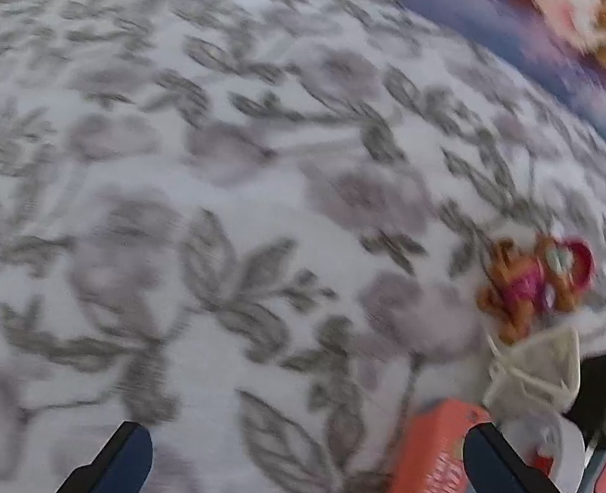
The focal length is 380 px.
Ranking the flowery desk at pixel column 121, row 202 and the spot at pixel column 571, row 134 by depth, the farther comes out as the spot at pixel column 571, row 134.
Measured from the camera, the closer of the spot at pixel column 288, row 186 and the spot at pixel column 341, row 383 is the spot at pixel column 341, row 383.
The depth of the spot at pixel column 501, row 21 is 11.7 inches.
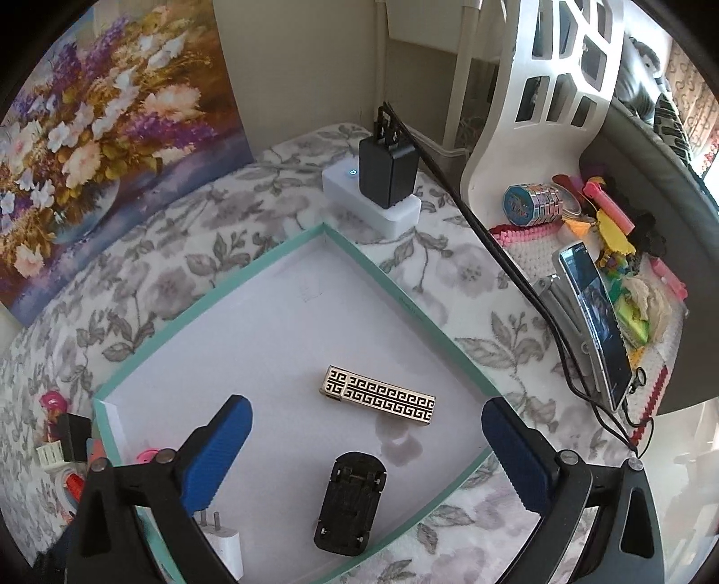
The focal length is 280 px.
Ranking the gold patterned bar at pixel column 379, row 394 and the black toy car at pixel column 351, row 503 by depth, the farther comes out as the gold patterned bar.
Measured from the camera, the closer of the spot at pixel column 445, row 443 and the black adapter at pixel column 387, row 173 is the spot at pixel column 445, row 443.
The depth of the spot at pixel column 318, row 232 is 9.6 inches.
